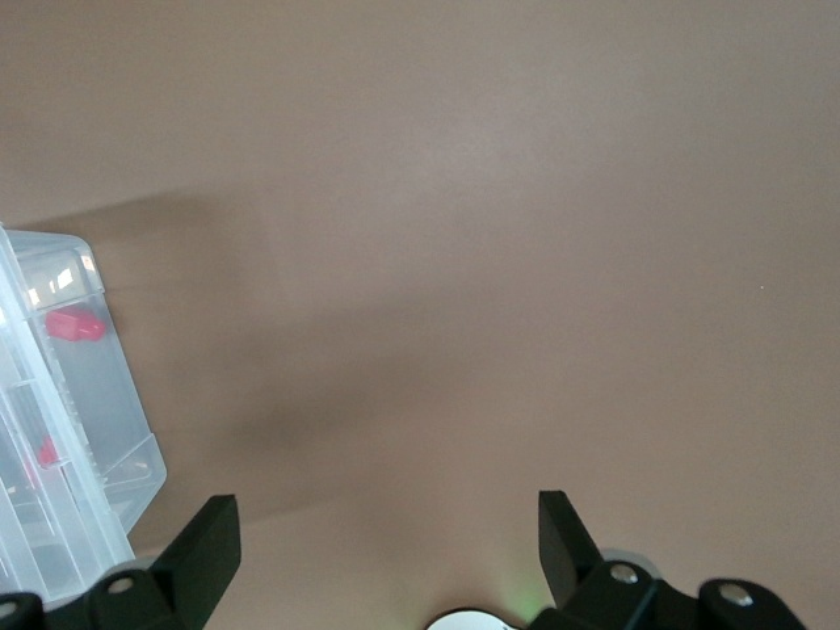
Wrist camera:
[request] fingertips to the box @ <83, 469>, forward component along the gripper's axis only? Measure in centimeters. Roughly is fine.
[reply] 30 centimeters
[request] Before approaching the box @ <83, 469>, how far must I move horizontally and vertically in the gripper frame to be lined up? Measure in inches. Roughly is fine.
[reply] Left by 12 inches, down by 5 inches
